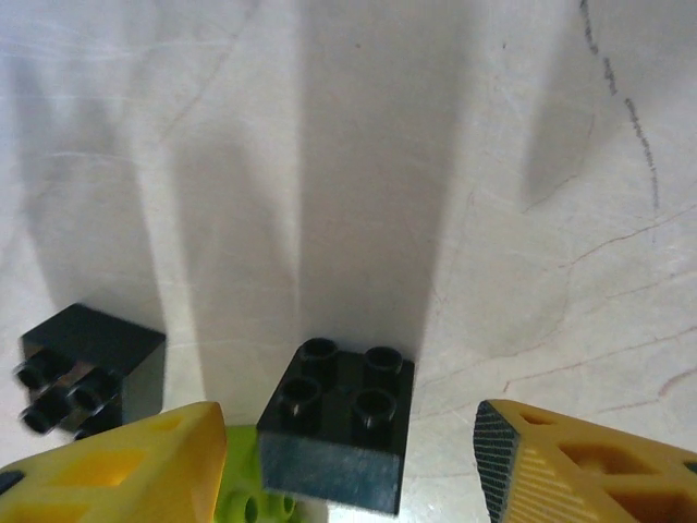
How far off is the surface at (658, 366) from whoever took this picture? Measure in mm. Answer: It's 98 mm away.
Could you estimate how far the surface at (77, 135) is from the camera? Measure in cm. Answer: Looks like 10.7 cm.
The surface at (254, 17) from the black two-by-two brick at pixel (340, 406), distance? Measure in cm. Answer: ~8.4 cm
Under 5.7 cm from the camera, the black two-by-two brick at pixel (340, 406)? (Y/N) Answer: N
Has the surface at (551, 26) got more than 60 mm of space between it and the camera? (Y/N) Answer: Y
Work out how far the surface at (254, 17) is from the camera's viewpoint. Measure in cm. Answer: Close to 8.7 cm.
